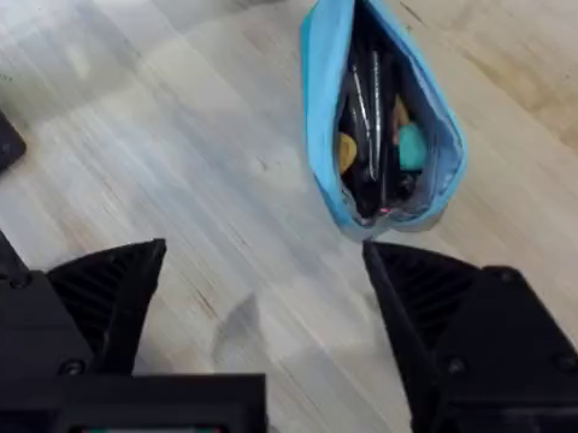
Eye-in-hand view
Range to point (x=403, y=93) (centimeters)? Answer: Maybe 39.2 centimeters.
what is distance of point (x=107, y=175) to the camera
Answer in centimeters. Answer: Depth: 42.9 centimeters.
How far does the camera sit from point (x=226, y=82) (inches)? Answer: Approximately 17.3 inches.
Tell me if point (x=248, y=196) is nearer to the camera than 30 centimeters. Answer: nope
